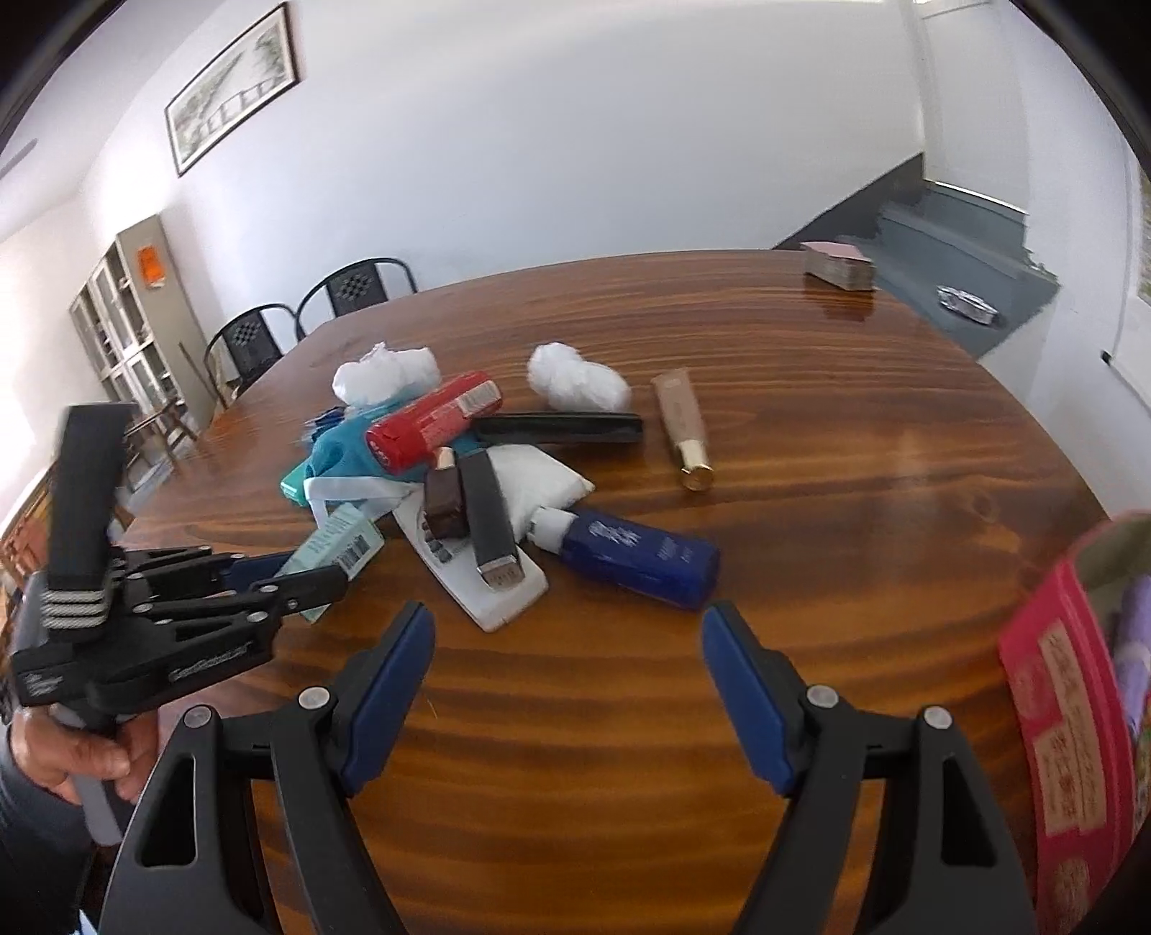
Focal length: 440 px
(1) Planning a pinch grasp on the dark blue bottle located at (641, 558): how wide is it? Give it in mm. Tell me briefly.
Solution: Roughly 27 mm.
(2) Order the gold cap located at (697, 470) and the remote located at (497, 598) by distance to the camera: which is closest? Answer in a sentence.
Solution: That would be the remote.
(3) Tell me the distance from the camera to the small box located at (839, 267). Give it in mm. Tell me briefly.
Solution: Looks like 435 mm.
(4) What is the distance between the camera and the dark blue bottle located at (641, 558)? Give it in mm. Tell me briefly.
Solution: Looks like 181 mm.
